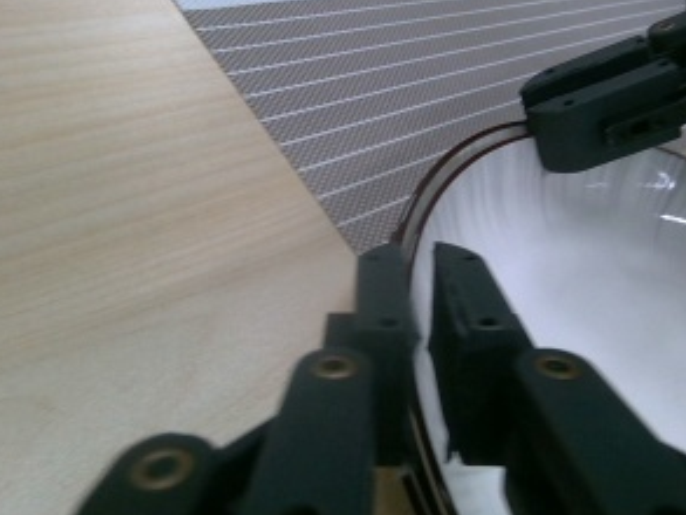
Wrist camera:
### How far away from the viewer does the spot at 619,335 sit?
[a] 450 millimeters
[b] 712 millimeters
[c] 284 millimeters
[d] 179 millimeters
[d]

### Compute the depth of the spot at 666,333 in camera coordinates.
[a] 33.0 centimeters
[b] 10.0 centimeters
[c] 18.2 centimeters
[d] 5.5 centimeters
[c]

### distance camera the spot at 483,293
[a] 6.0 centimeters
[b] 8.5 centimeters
[b]

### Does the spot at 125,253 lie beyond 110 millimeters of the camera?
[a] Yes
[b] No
[a]

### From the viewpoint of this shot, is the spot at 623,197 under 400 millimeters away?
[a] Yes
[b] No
[a]

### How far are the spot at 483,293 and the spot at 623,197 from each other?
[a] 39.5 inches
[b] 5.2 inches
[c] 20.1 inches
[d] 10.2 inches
[b]

